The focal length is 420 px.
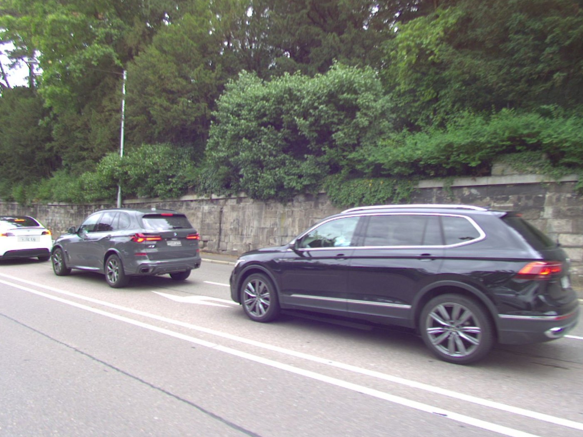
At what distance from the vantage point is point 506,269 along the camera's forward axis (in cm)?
418

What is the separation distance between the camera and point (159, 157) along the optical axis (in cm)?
1850

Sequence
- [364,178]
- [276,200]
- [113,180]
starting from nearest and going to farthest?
[364,178] < [276,200] < [113,180]

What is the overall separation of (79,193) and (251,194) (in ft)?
46.8

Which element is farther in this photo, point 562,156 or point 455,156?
point 455,156

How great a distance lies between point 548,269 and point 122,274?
762cm

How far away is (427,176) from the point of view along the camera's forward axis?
38.3 ft

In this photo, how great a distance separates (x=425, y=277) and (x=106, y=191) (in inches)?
857

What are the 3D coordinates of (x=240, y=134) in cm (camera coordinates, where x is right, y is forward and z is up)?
(-185, 1475, 291)

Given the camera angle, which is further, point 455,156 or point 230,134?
point 230,134

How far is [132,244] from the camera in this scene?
28.3 feet

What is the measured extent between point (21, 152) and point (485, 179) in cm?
3008

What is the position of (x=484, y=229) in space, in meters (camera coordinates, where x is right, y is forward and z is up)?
(2.03, 4.54, -0.12)

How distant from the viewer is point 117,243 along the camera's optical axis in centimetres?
873

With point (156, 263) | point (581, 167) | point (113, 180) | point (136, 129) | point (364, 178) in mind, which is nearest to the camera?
point (156, 263)

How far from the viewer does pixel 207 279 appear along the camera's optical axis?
1090 centimetres

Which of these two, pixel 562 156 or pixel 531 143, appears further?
pixel 531 143

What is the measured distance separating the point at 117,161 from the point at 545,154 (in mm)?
17956

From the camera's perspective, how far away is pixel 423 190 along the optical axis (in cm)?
1157

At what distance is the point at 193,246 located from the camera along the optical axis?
9.53m

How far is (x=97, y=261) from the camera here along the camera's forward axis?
30.8ft

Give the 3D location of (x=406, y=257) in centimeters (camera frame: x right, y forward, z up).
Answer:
(131, 483, -44)

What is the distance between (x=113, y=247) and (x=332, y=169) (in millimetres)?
7984
